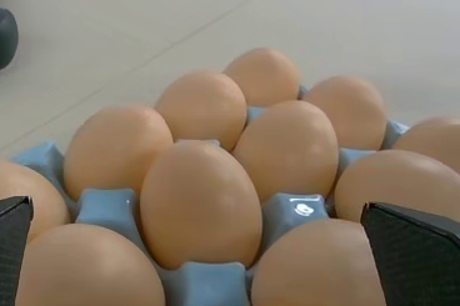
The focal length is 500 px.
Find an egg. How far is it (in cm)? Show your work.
Pixel: (199, 202)
Endpoints: (140, 205), (258, 201)
Apparent span = √((258 - 140)² + (205 - 201)²) = 118 px
Physical span ≈ 3.8 cm
Distance = focal length · physical span / apparent span = 500 · 3.8 / 118 = 16.1 cm
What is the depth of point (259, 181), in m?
0.176
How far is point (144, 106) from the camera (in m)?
0.192
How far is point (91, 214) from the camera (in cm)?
16.3
